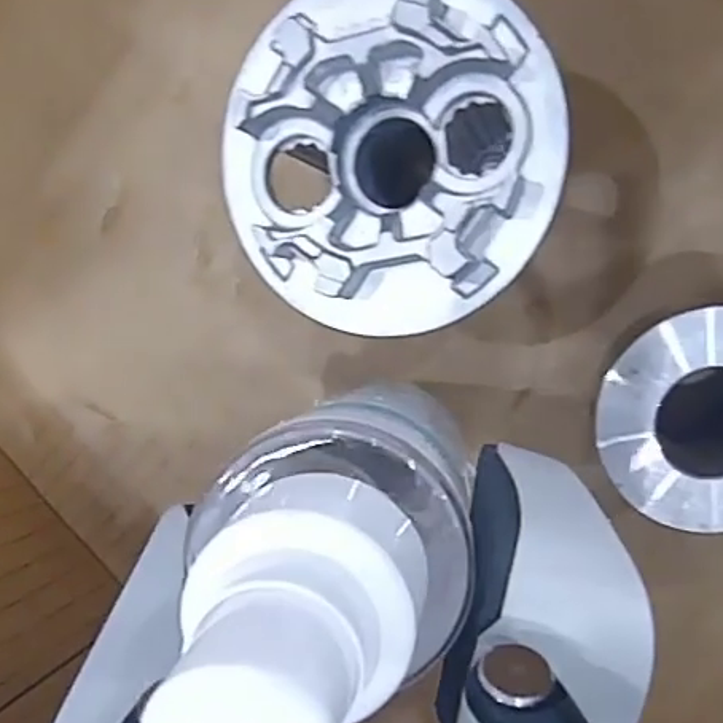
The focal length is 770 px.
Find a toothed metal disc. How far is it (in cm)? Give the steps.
Location: (405, 274)
Edge pixels: (222, 147), (569, 147)
Size in the image = 569 - 222 = 347 px
Real size ~ 6.0 cm
Depth = focal length * real size / size in the image = 770 * 6.0 / 347 = 13.3 cm
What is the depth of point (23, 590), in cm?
20.6
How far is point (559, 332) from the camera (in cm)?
17.9
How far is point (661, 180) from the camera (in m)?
0.165
